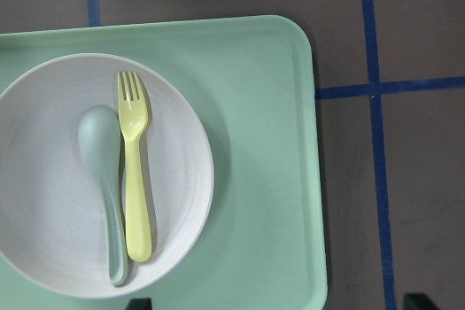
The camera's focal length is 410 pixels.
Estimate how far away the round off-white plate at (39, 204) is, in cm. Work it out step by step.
Physical size ≈ 19.9 cm
Edges: (92, 54), (92, 298)
Size in pixels = 298 − 54 = 244 px
Distance from the camera = focal length × physical size ÷ size in pixels = 410 × 19.9 ÷ 244 = 33.4 cm
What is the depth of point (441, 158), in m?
0.357
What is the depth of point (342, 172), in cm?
35.8
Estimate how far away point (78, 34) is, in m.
0.356
